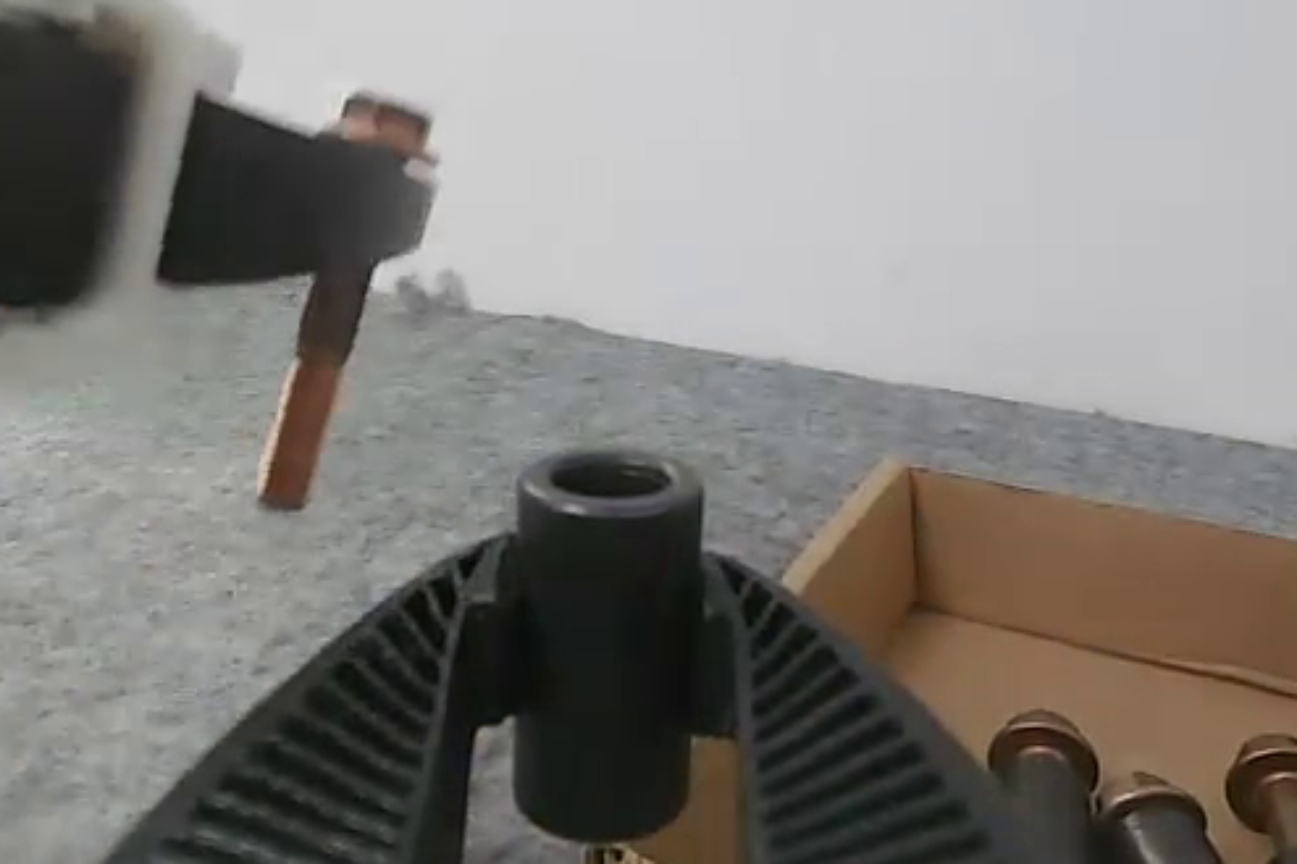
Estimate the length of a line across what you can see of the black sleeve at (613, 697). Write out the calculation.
Physical size ≈ 3.8 cm
Edges: (609, 449), (616, 840)
Size in the image = √((616 − 609)² + (840 − 449)²) = 391 px
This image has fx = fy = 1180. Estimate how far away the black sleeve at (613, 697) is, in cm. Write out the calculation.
Distance = focal length × physical size ÷ size in the image = 1180 × 3.8 ÷ 391 = 11.5 cm
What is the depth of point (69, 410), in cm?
43.2
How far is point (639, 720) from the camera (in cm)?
11.4
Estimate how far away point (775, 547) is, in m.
0.329
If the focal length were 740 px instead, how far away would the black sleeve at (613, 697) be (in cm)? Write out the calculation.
Distance = focal length × physical size ÷ size in the image = 740 × 3.8 ÷ 391 = 7.2 cm
